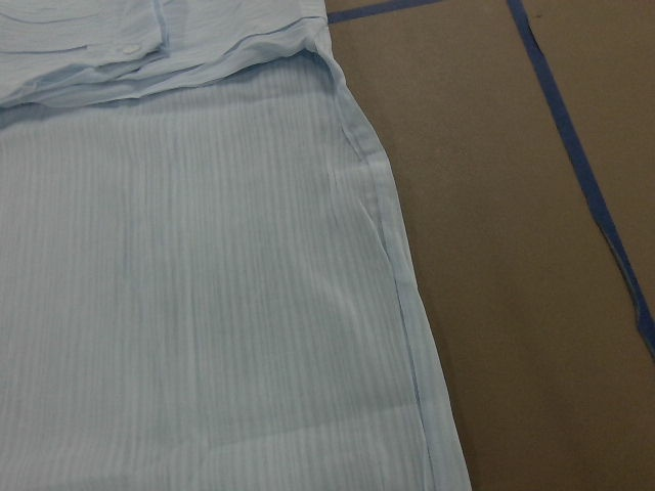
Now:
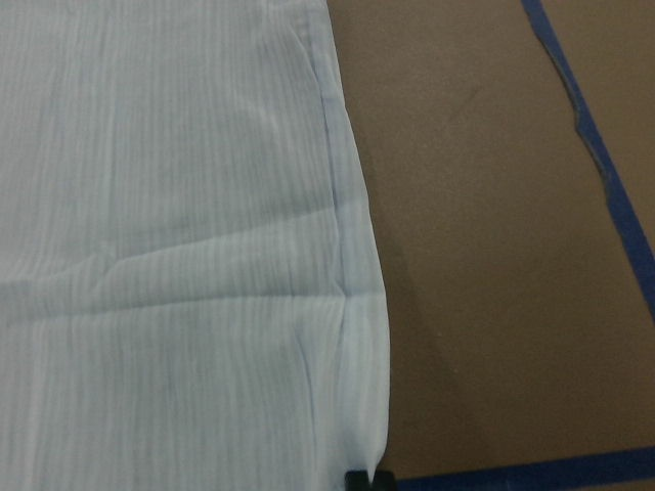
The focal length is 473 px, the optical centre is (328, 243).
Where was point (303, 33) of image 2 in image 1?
[372, 208]
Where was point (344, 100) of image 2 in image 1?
[416, 281]
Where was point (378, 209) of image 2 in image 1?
[457, 405]
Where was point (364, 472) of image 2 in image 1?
out of view
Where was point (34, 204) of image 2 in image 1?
[120, 382]
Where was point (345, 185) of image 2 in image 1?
[426, 381]
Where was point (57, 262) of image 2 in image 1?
[151, 450]
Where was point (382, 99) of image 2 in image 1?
[452, 283]
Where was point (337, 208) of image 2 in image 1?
[420, 405]
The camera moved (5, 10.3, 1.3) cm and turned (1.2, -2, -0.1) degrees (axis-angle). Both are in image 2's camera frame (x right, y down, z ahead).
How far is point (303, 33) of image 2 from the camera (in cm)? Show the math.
In image 1: (372, 208)
Lens distortion: small
With the camera's turn undone = (372, 208) rotated by (-1.2, 2, 0.1) degrees = (389, 218)
Shift in y = 218 - 33 = 185 px
Pixels from centre = 218 - 243 = -25 px
Depth = (focal length · move down - pixels from centre · move ahead) / shift = (473 · 10.3 - (-25) · 1.3) / 185 = (4871.9 - (-32.5)) / 185 = 4904.4 / 185 = 26.5 cm
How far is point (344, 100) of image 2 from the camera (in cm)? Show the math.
In image 1: (416, 281)
Lens distortion: small
With the camera's turn undone = (416, 281) rotated by (-1.2, 2, 0.1) degrees = (433, 291)
Shift in y = 291 - 100 = 191 px
Pixels from centre = 291 - 243 = 48 px
Depth = (focal length · move down - pixels from centre · move ahead) / shift = (473 · 10.3 - 48 · 1.3) / 191 = (4871.9 - 62.4) / 191 = 4809.5 / 191 = 25.2 cm
